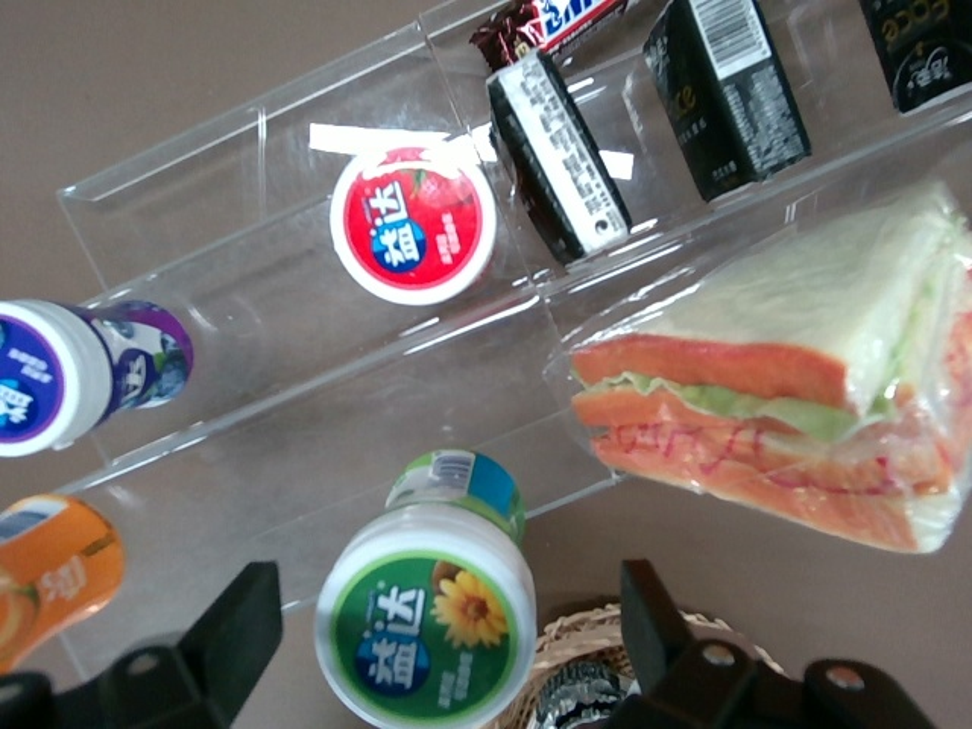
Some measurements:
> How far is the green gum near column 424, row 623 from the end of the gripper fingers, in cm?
1.8 cm
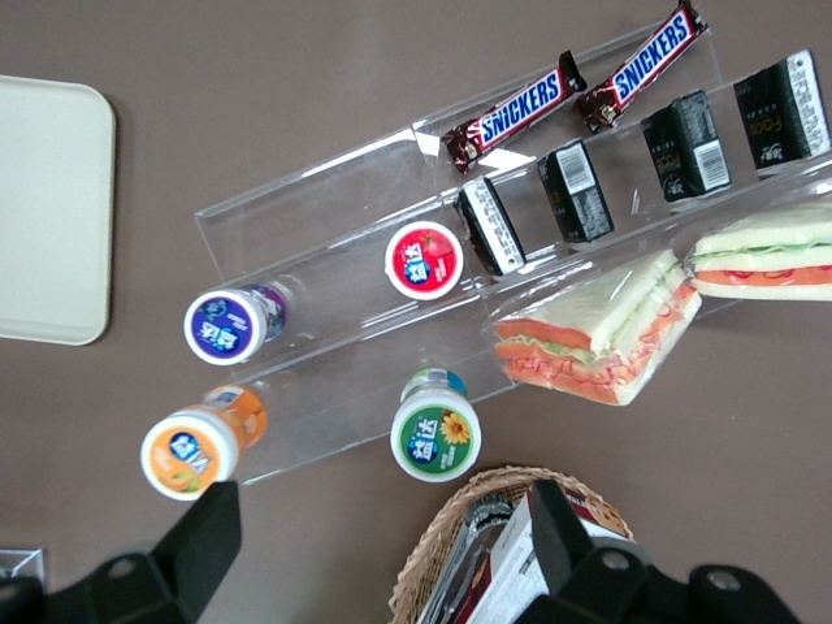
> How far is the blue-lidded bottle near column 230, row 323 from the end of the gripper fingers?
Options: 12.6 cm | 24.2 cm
24.2 cm
